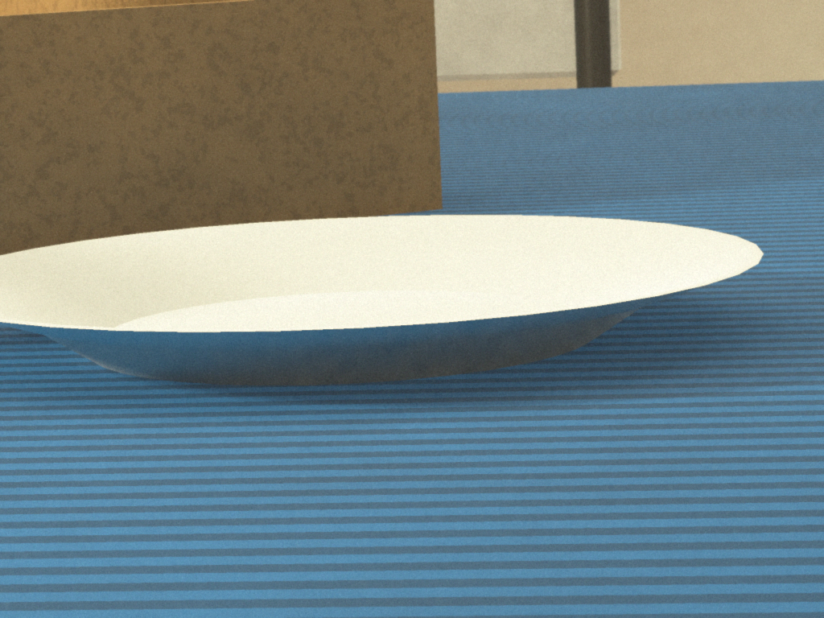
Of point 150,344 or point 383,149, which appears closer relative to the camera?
point 150,344

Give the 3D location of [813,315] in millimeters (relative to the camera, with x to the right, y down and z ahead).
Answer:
(100, 2, 705)

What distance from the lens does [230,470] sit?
54.5 centimetres

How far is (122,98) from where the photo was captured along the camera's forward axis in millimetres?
909

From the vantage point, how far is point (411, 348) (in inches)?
24.48

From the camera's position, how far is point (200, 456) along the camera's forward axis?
56.0 centimetres

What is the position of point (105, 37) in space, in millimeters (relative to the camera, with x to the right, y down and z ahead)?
(-97, -86, 904)

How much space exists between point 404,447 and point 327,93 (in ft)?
1.31

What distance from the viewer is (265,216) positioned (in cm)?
94.0

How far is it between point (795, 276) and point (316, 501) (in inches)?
11.51

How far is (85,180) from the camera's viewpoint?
2.972 feet

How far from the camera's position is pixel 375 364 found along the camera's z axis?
2.058 feet

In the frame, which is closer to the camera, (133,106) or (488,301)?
(488,301)

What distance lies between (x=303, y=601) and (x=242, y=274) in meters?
0.32

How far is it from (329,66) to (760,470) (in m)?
0.45

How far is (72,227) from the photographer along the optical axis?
0.91 meters

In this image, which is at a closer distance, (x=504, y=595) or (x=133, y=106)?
(x=504, y=595)
